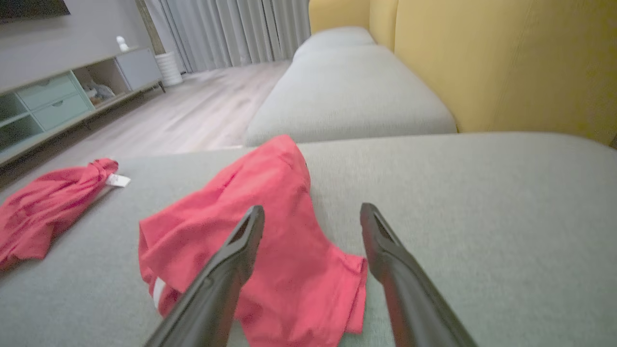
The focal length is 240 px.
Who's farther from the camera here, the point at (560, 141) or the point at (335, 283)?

the point at (560, 141)

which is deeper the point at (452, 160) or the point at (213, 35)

the point at (213, 35)

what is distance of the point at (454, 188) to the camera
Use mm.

289 mm

